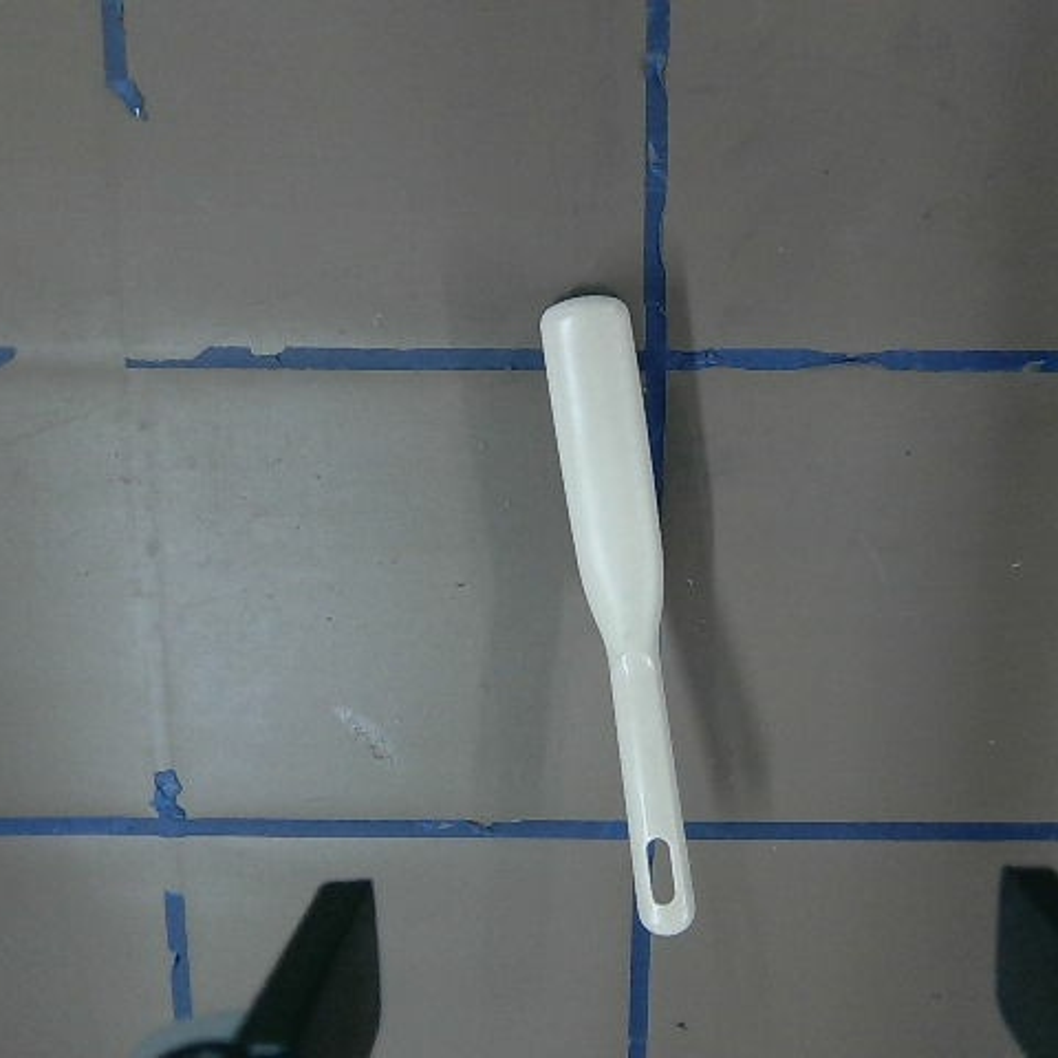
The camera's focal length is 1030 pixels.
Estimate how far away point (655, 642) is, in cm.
46.4
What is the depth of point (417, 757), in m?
0.520
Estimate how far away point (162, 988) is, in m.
0.545
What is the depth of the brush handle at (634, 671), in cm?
44.9
